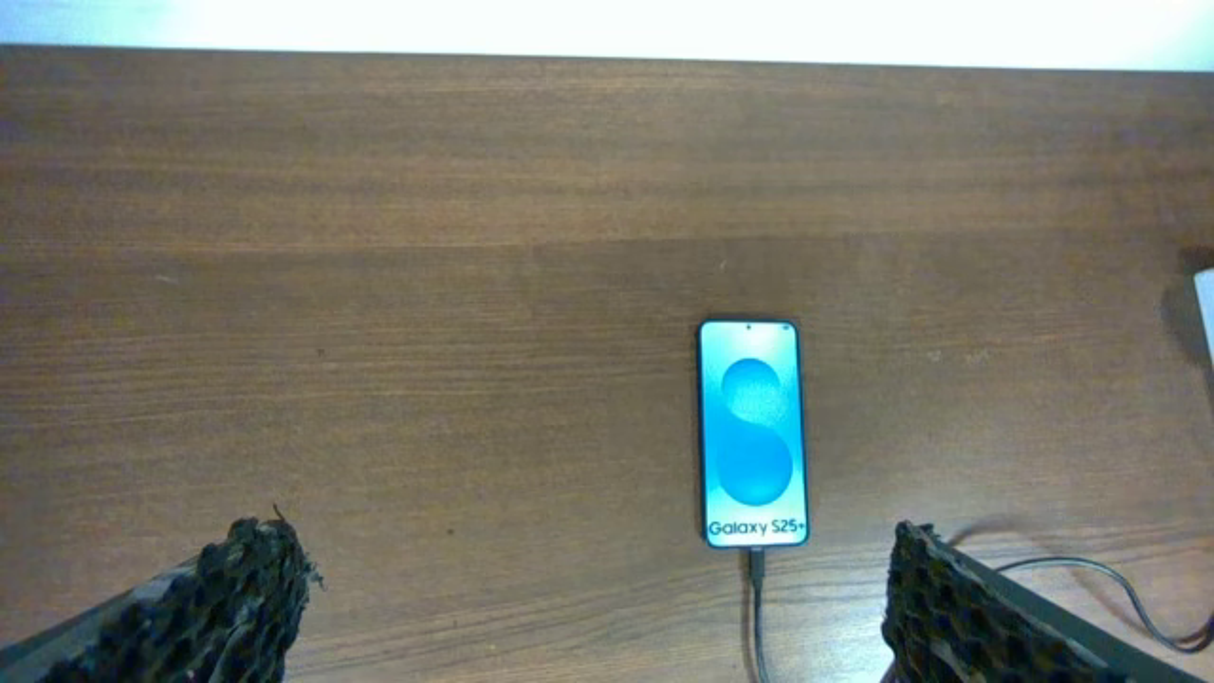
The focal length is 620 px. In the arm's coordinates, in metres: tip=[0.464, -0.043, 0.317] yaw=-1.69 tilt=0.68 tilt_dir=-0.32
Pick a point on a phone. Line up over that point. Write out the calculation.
Phone: at (752, 424)
Going straight down, the gripper lands at: (528, 490)
Offset right in the image ≈ 0.155 m
Offset up in the image ≈ 0.047 m
Image right, in the arm's axes = (cos(yaw), sin(yaw)) = (cos(-1.69), sin(-1.69)) = (-0.119, -0.993)
Image up, in the arm's axes = (-sin(yaw), cos(yaw)) = (0.993, -0.119)
Move = offset right × image right + offset up × image up = 0.155 × (-0.119, -0.993) + 0.047 × (0.993, -0.119) = (0.028, -0.160) m
New position = tip + move = (0.464, -0.043) + (0.028, -0.160) = (0.492, -0.203) m
Length of the move = √(0.028² + (-0.160)²) = 0.162 m
Lined up before the move (within 0.02 m)? 0.162 ≥ 0.02, so no
